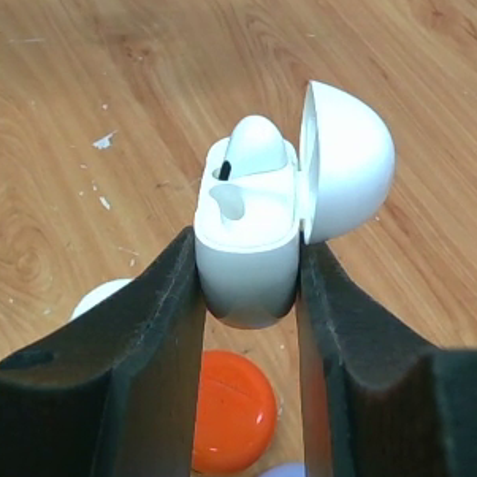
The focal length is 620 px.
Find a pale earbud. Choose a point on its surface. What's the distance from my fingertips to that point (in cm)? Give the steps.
Where the fingertips would meet: at (252, 245), depth ~ 14.9 cm
Pale earbud: at (257, 148), depth ~ 13.2 cm
Forward = object depth - fingertip depth = 13.2 - 14.9 = -1.7 cm
Right of the fingertips ~ 0.2 cm
Down from the fingertips ~ -2.3 cm
Straight-line distance = sqrt(forward**2 + right**2 + down**2) = sqrt((-1.7)**2 + 0.2**2 + (-2.3)**2) = 2.9 cm
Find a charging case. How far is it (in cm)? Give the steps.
Pixel: (254, 219)
Edge pixels: (201, 283), (362, 104)
Size in the image = sqrt((362 - 201)**2 + (283 - 104)**2) = 241 px
Actual size ~ 4.7 cm
Distance = focal length * actual size / size in the image = 620 * 4.7 / 241 = 12.1 cm
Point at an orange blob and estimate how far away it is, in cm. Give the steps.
Pixel: (236, 412)
Edge pixels: (230, 473), (242, 356)
Size in the image = sqrt((242 - 230)**2 + (473 - 356)**2) = 118 px
Actual size ~ 4.5 cm
Distance = focal length * actual size / size in the image = 620 * 4.5 / 118 = 23.6 cm
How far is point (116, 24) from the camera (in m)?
0.413
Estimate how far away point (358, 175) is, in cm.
11.3
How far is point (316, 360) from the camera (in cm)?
9.2
